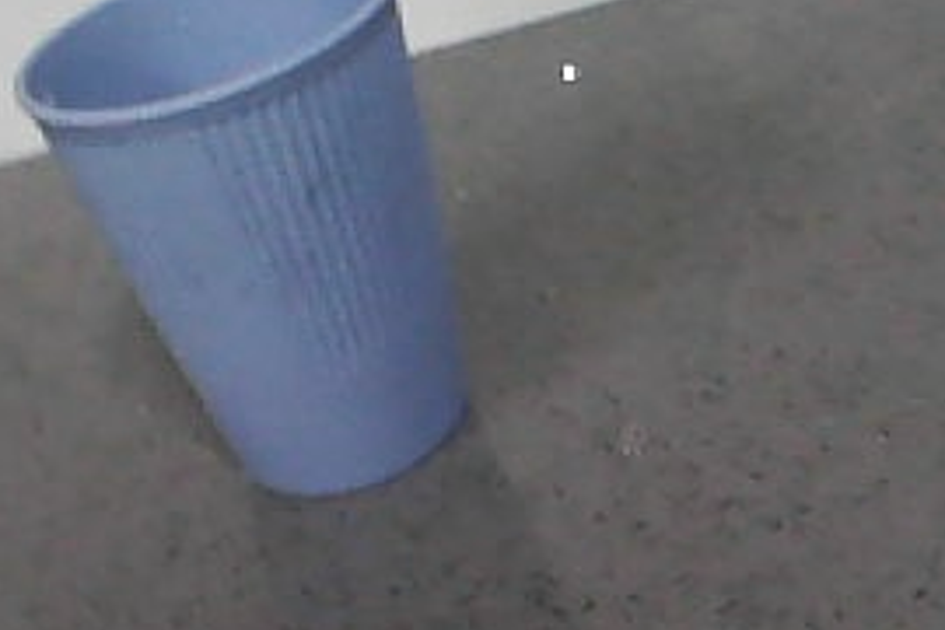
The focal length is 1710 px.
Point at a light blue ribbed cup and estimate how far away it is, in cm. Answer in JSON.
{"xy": [229, 110], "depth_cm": 31.3}
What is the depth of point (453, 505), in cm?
36.5
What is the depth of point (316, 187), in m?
0.329
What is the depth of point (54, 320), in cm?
49.3
